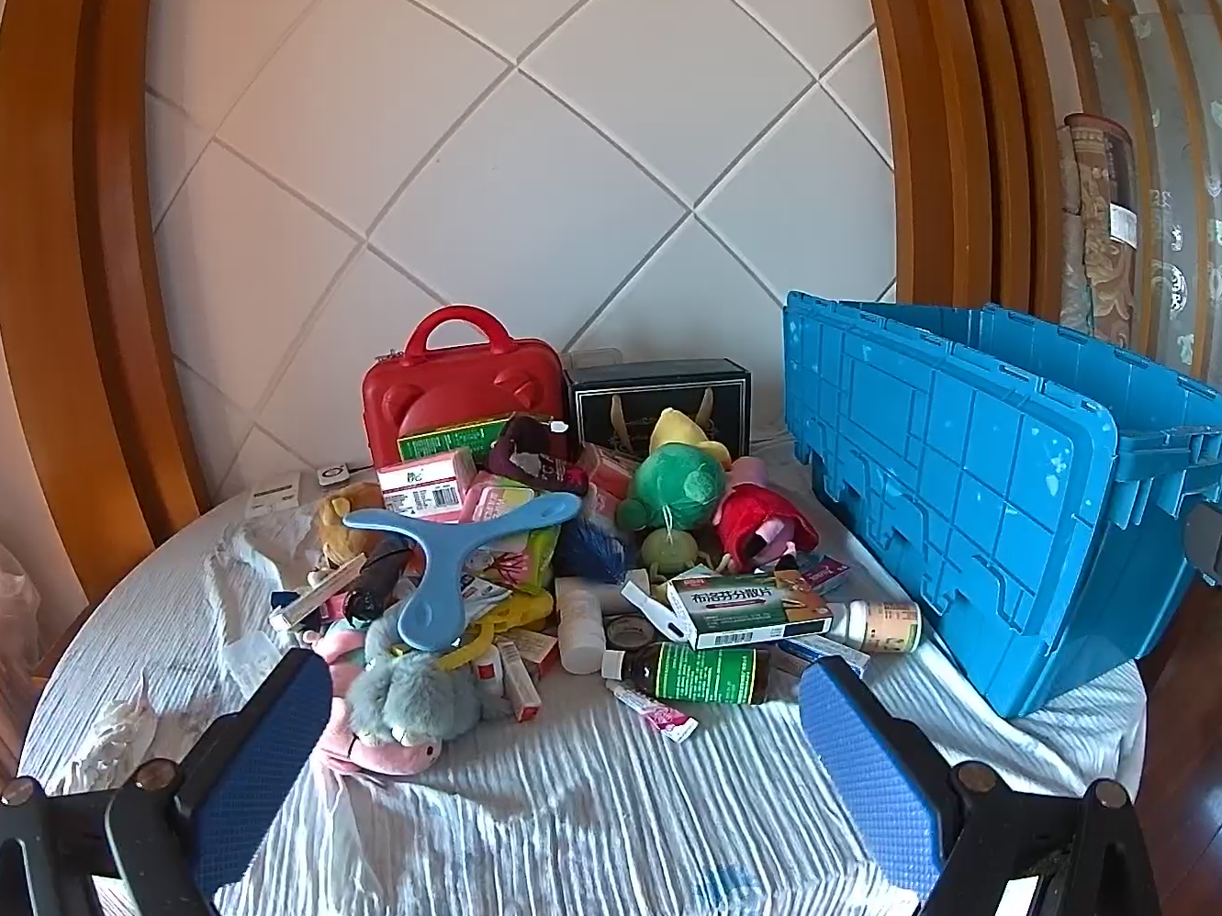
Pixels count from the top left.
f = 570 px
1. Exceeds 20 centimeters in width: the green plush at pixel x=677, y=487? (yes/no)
No.
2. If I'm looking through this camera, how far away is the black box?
Depth: 79.6 centimeters.
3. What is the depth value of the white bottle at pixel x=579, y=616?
53.5 centimeters, roughly.
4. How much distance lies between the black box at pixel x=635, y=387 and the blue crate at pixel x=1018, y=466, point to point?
I'd say 55.4 centimeters.
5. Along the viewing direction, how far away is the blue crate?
Roughly 30.5 centimeters from the viewpoint.
